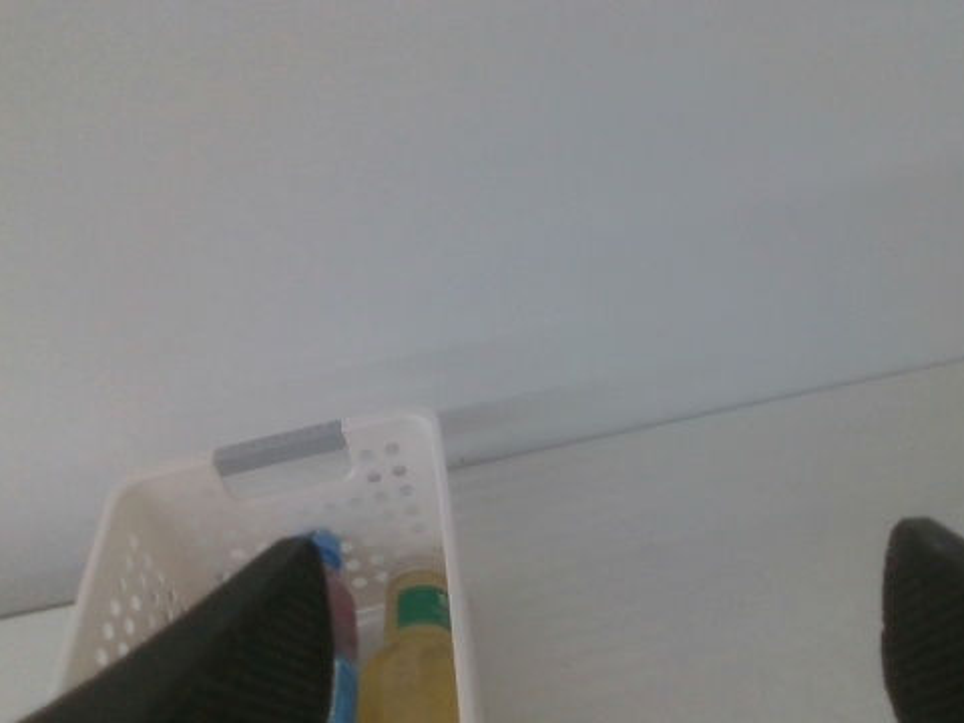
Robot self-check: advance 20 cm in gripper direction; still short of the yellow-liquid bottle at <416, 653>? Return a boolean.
True
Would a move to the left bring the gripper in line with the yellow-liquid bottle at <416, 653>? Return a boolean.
True
